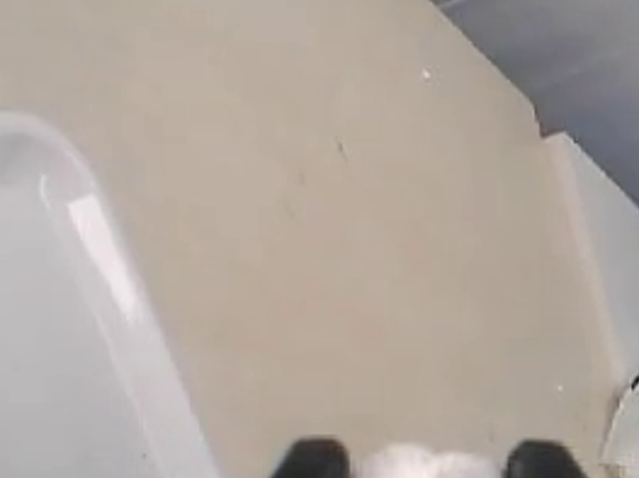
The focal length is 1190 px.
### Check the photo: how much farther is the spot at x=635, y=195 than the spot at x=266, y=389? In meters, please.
1.043

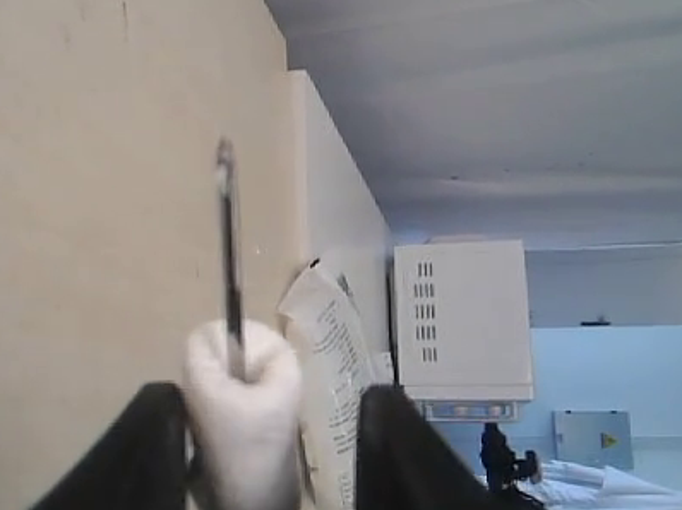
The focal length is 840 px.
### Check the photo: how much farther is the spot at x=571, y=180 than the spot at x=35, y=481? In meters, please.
1.392

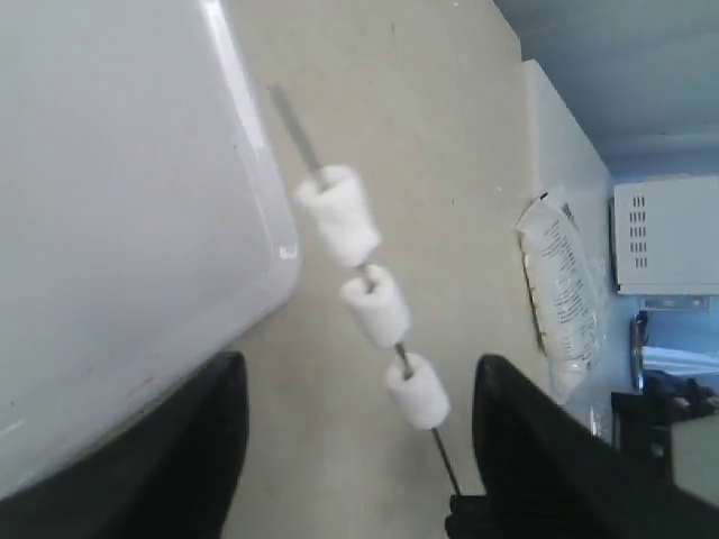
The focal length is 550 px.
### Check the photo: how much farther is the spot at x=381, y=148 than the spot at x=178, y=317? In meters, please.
0.191

